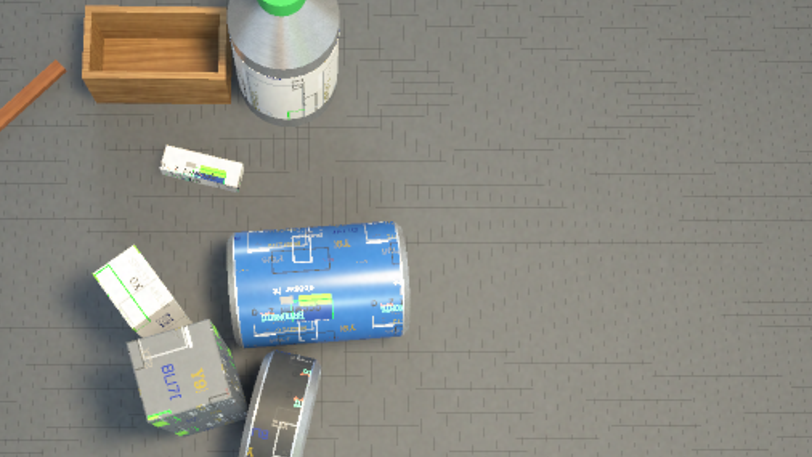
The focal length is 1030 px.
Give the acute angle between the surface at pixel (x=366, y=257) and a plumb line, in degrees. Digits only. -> 78
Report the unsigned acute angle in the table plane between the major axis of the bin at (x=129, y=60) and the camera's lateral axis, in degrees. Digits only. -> 1
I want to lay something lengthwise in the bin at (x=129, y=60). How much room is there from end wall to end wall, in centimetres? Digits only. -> 8
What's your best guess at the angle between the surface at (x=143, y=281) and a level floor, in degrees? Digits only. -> 0
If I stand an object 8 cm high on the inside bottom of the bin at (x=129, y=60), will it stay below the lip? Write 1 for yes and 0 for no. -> 0
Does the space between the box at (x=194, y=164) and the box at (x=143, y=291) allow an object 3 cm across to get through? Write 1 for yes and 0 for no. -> 1
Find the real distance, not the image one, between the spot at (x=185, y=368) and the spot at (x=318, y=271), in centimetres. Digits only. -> 12
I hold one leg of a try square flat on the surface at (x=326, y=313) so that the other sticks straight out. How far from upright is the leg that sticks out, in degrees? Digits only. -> 41
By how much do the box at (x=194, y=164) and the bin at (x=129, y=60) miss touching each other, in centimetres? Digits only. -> 3
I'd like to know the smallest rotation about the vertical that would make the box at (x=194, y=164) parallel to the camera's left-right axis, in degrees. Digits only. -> 13
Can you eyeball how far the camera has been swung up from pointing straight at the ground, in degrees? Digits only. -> 15
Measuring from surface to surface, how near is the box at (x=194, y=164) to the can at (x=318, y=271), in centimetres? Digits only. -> 4
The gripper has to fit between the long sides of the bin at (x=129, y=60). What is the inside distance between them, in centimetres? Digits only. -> 4
